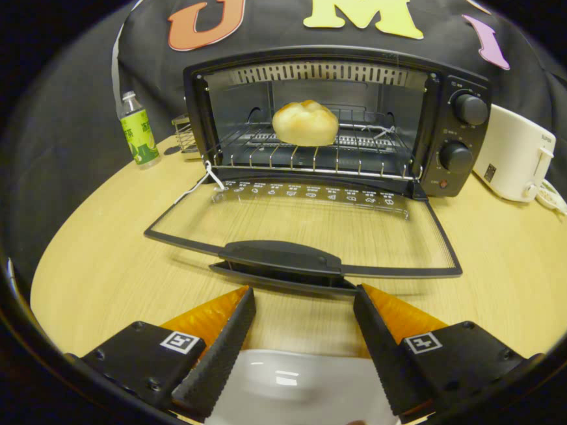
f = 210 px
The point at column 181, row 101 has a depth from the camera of fifty-two centimetres.
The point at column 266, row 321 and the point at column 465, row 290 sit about seventeen centimetres from each other.
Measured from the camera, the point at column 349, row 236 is twenty centimetres away.
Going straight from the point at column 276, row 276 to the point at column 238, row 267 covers three centimetres.
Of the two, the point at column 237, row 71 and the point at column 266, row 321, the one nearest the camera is the point at column 266, row 321.
